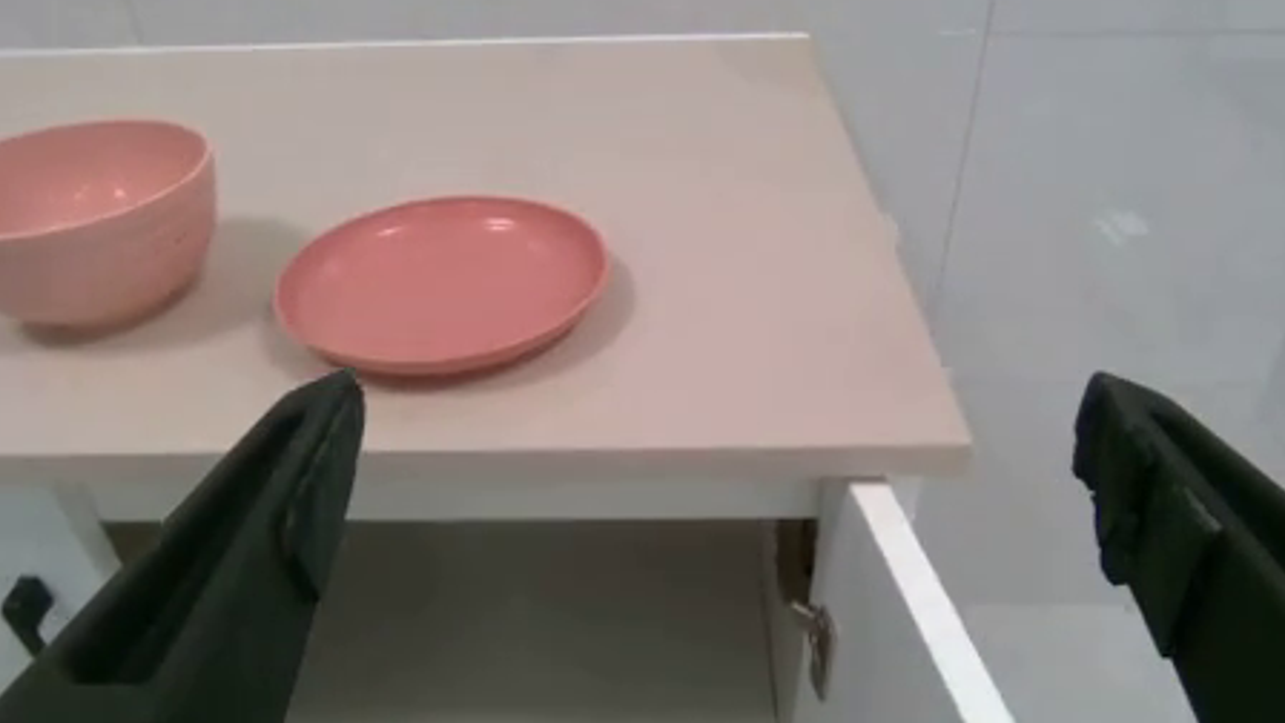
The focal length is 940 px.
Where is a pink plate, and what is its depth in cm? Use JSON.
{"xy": [446, 282], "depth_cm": 51.2}
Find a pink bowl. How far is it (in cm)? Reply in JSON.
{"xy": [50, 265], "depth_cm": 41.9}
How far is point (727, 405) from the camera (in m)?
0.428
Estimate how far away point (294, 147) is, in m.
0.657
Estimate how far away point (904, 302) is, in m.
0.490
